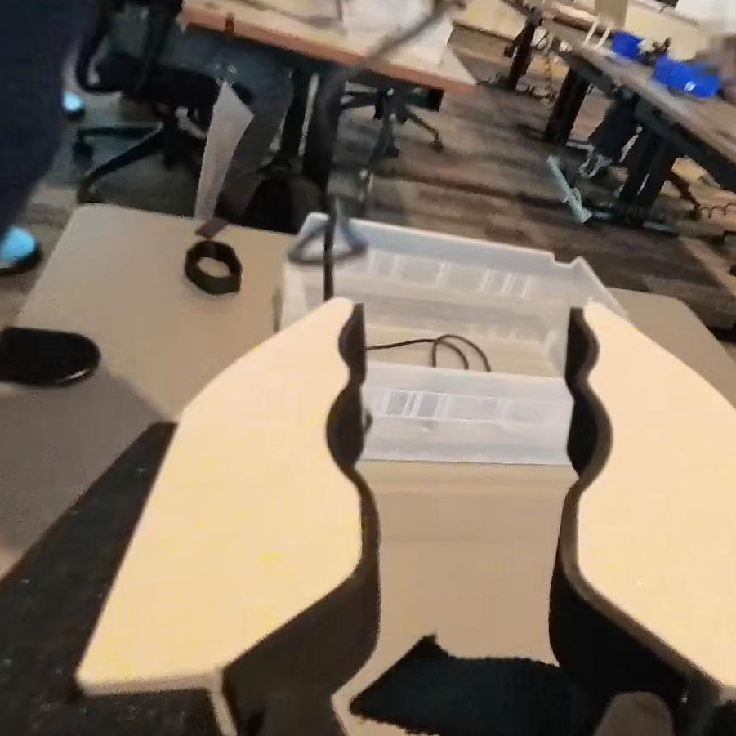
farther one between the point at [672, 438] and the grey table at [123, 328] ... grey table at [123, 328]
farther one between the point at [385, 529] and the point at [437, 172] ... point at [437, 172]
farther one between the point at [185, 539] and the point at [2, 462] ... point at [2, 462]
farther one between the point at [443, 294] and the point at [553, 167] ... point at [553, 167]
the grey table at [123, 328] to the point at [185, 539] dist (centimetres) ... 53.1
point-to-point distance the point at [385, 529]–the point at [553, 167] (centimetres) ... 371.6
measured distance the point at [2, 462] to the point at [443, 294] (centimetres) ... 34.8
3D distance between the point at [437, 172] and the point at [672, 438] (centimetres) ... 338.1
